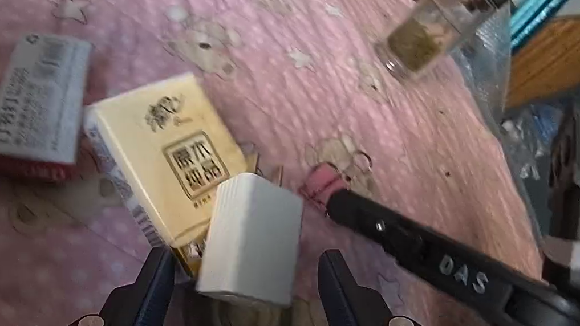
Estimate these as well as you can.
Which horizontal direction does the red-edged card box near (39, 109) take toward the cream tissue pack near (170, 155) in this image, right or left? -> right
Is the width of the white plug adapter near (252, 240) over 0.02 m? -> yes
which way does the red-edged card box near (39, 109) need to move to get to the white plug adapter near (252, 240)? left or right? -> right
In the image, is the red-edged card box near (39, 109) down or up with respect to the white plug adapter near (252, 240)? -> up
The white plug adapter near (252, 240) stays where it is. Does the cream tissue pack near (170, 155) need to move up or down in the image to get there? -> down
